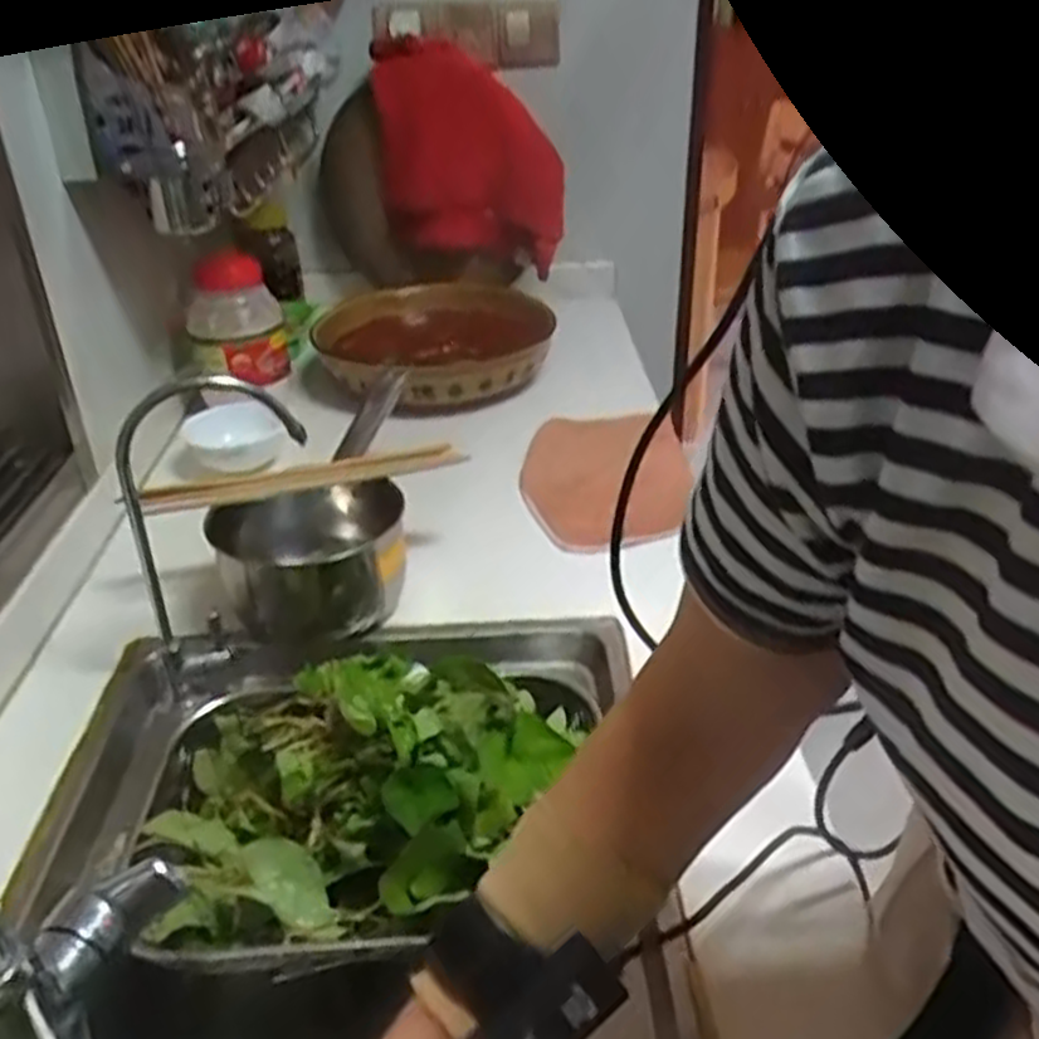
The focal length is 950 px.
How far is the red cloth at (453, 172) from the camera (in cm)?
131.6
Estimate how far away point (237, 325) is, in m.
1.058
